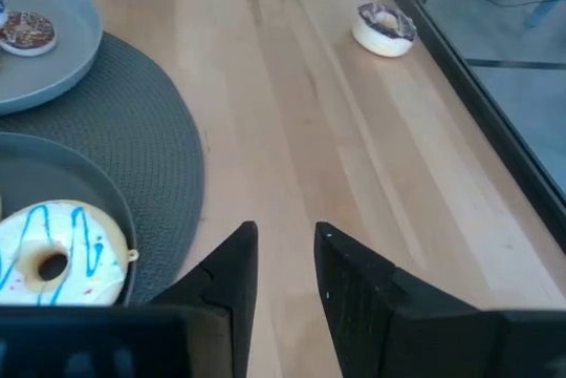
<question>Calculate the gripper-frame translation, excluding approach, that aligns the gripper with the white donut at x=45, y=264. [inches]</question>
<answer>Left by 5.4 inches / down by 2.3 inches.</answer>
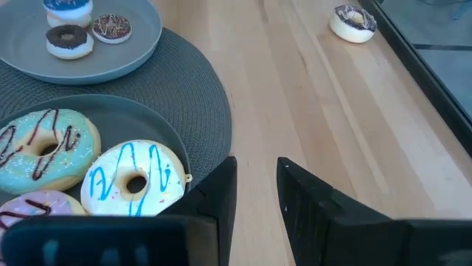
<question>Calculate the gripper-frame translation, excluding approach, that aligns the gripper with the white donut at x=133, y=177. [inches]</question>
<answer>Left by 4.0 inches / down by 2.2 inches.</answer>
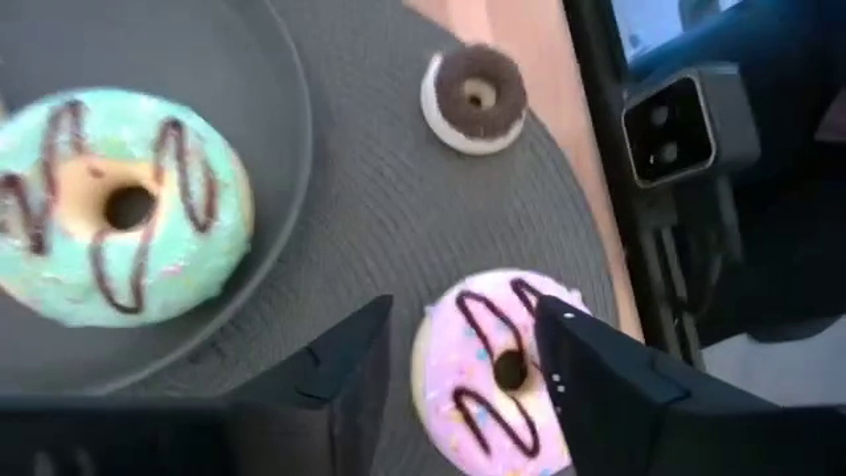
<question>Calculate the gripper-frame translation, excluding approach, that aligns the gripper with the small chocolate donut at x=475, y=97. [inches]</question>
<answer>Right by 0.4 inches / up by 2.0 inches.</answer>
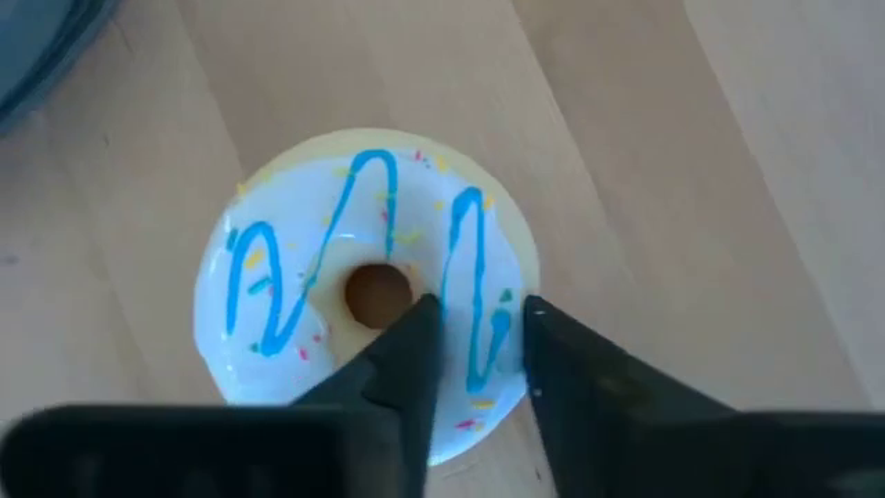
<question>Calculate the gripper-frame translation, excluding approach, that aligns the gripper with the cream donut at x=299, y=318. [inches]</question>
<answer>Left by 1.8 inches / up by 0.1 inches.</answer>
